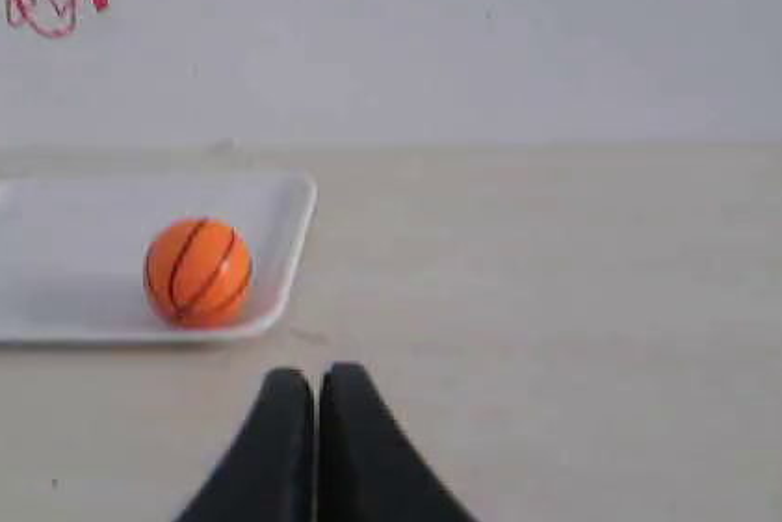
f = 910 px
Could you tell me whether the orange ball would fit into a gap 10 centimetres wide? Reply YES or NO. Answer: YES
